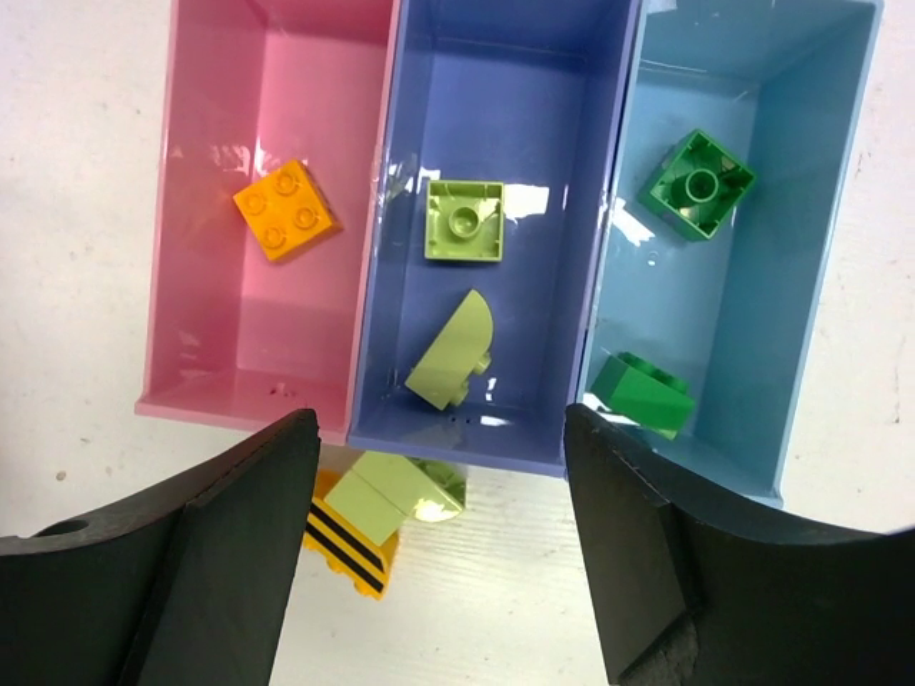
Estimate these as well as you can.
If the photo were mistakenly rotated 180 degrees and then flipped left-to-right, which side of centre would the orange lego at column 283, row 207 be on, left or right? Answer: left
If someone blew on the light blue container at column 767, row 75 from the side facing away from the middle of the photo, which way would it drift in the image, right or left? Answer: left
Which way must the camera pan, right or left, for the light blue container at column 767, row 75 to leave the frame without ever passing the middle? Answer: left
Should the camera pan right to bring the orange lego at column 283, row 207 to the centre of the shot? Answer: no
